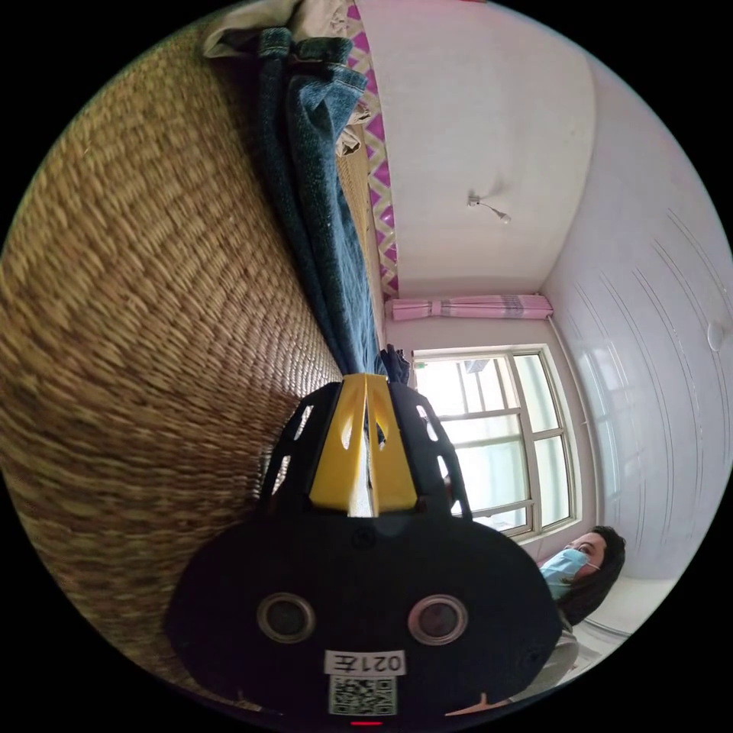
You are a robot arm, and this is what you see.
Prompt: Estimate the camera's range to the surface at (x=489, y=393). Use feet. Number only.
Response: 7.1

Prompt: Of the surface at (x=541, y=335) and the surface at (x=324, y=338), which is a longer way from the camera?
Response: surface at (x=541, y=335)

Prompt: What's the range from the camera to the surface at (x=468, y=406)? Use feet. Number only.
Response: 7.0

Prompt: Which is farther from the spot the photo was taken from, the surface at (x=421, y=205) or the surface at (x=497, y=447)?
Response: surface at (x=497, y=447)

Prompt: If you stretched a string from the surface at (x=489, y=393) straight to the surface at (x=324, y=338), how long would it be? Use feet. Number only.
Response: 7.9

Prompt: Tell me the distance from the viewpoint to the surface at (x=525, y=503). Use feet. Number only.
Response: 5.0

